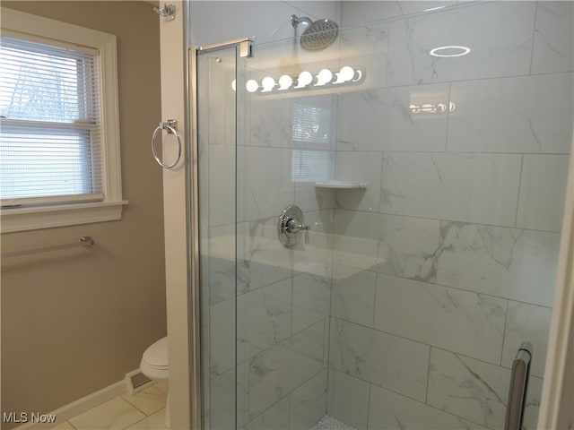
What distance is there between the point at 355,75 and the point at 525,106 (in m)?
0.77

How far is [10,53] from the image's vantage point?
187 cm

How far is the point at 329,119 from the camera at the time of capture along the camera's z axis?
2016mm

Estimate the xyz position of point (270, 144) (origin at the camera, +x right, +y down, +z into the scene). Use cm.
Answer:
(-7, -31, 174)

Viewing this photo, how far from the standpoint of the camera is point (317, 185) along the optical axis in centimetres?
200

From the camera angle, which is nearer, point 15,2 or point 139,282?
point 15,2

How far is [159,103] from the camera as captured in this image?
96.7 inches

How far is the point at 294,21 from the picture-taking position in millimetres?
1798

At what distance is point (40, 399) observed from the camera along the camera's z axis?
2104mm

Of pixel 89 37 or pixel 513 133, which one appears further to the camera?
pixel 89 37

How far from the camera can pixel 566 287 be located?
459mm

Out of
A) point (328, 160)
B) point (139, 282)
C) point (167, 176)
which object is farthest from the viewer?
point (139, 282)

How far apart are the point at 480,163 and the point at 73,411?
8.22ft

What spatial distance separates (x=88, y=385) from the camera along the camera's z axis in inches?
91.1

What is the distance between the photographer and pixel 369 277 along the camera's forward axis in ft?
6.72

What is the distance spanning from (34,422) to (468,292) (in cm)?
229

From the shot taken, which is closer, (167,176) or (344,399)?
(167,176)

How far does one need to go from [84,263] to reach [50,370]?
1.95ft

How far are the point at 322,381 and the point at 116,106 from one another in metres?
1.95

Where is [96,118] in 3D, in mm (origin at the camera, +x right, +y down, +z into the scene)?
(-1074, -543, 2213)

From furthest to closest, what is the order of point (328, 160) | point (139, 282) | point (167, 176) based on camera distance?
point (139, 282), point (328, 160), point (167, 176)

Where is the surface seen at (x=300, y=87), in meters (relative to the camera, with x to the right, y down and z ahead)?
(0.06, -0.60, 1.85)

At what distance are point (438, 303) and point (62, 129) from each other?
2.12 meters
